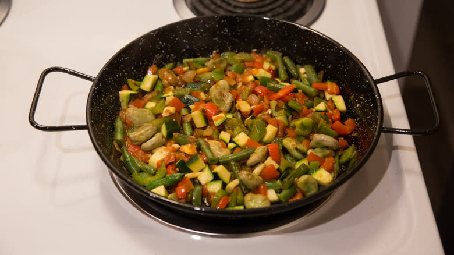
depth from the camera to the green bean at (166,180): 0.568 m
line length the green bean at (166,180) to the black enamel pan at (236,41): 0.214 m
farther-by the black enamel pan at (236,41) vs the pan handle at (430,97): 0.134 m
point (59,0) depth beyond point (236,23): 0.108 m
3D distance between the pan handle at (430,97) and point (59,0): 0.492 m
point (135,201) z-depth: 0.579 m
